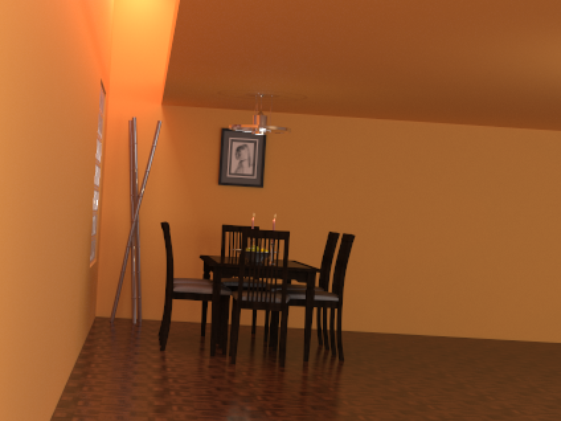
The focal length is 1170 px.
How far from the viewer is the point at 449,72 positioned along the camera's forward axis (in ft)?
21.1

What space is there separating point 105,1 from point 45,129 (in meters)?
4.04

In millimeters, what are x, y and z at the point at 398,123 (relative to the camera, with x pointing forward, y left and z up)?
(9545, -945, 695)

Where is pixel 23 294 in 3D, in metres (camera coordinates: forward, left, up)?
(3.27, 0.73, -0.24)

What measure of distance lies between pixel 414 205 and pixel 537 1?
5250 millimetres

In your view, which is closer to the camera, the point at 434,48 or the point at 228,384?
the point at 434,48

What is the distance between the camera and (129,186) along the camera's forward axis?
929 centimetres

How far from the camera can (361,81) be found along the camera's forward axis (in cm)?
705

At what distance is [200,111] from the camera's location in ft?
30.7

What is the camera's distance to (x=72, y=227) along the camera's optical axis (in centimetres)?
541

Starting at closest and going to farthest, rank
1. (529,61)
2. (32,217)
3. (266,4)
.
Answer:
1. (32,217)
2. (266,4)
3. (529,61)

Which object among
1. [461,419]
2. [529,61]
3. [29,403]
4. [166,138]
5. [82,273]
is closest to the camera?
[29,403]

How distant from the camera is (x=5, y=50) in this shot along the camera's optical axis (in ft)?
8.44

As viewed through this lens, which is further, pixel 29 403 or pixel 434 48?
pixel 434 48

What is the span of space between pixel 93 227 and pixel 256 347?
56.0 inches

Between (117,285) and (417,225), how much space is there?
2463 millimetres

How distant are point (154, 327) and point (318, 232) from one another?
63.9 inches

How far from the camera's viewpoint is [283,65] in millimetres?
6506

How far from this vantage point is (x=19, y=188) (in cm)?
301

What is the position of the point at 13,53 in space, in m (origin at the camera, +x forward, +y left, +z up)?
(2.72, 0.63, 0.37)

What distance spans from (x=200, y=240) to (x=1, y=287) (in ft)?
21.7

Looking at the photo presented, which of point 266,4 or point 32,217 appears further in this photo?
point 266,4

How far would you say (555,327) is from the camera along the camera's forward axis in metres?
9.70
